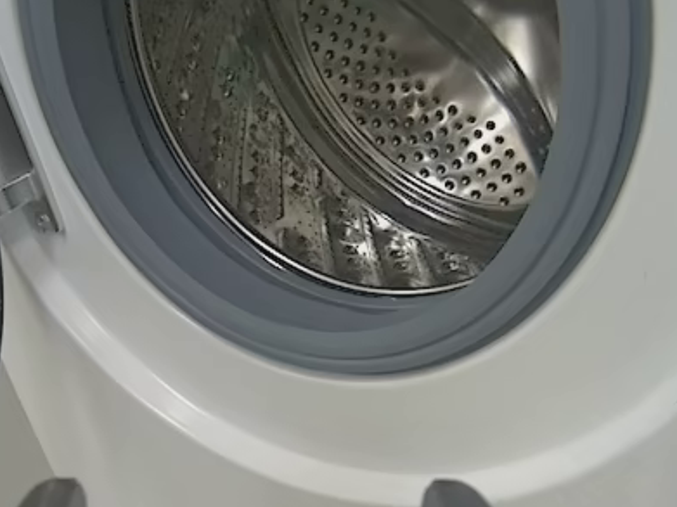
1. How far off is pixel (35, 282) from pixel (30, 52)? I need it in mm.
147 millimetres.
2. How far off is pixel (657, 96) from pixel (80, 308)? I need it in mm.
355 millimetres.
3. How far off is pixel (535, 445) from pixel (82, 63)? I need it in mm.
309 millimetres.
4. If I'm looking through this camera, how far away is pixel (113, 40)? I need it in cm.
48.1 centimetres.
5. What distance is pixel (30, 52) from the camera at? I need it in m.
0.453 metres.
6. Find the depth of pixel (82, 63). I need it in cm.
46.2 centimetres.
